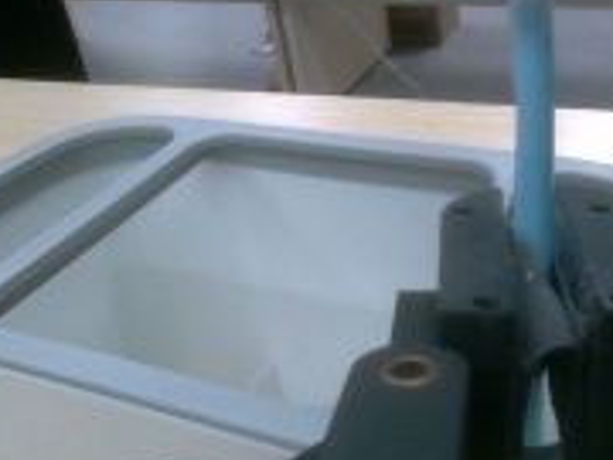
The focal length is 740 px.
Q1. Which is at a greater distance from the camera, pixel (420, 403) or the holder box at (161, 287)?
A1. the holder box at (161, 287)

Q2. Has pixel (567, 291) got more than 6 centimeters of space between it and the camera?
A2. yes

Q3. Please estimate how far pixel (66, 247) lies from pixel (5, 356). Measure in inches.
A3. approx. 1 inch

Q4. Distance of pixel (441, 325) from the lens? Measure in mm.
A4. approx. 76 millimeters

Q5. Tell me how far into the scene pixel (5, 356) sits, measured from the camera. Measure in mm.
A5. approx. 124 millimeters

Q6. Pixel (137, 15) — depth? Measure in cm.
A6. approx. 299 centimeters

